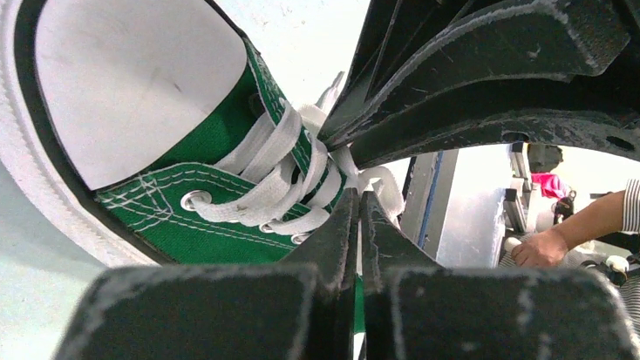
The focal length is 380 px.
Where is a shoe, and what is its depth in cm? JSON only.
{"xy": [161, 152], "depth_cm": 11.3}
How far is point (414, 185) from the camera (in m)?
0.39
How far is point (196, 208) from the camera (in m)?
0.12
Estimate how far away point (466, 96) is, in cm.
13.8
